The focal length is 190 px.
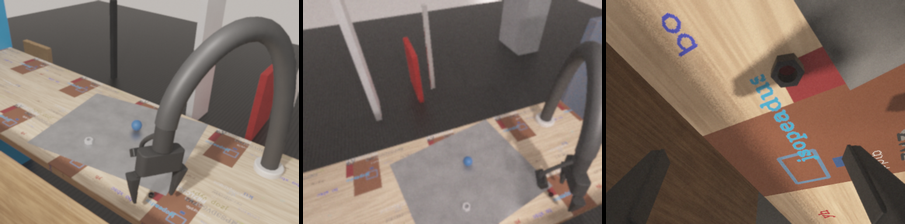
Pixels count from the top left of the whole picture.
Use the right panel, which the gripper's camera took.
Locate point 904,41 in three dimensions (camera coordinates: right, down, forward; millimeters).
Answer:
(74, -35, 97)

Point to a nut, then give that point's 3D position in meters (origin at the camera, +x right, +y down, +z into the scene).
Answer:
(789,78), at (0.020, -0.019, 0.112)

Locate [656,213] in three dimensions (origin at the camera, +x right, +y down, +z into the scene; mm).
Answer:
(-150, 153, 295)

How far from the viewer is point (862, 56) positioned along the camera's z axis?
0.340 ft

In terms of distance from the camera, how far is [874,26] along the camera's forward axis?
0.094 m

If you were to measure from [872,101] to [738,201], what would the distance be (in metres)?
0.437

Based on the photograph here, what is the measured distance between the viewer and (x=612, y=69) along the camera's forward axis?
12.17 inches

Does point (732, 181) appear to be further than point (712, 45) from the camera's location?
Yes

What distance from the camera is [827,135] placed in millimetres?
144

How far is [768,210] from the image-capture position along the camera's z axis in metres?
2.131

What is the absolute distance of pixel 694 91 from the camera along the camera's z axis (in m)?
0.130

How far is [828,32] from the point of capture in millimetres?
98

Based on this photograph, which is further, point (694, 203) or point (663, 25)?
point (694, 203)

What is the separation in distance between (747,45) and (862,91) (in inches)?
2.90

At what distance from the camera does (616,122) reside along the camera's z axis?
28.7 centimetres

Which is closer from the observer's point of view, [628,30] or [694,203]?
[628,30]

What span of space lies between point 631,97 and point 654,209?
0.590ft

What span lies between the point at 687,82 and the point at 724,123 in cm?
4.1
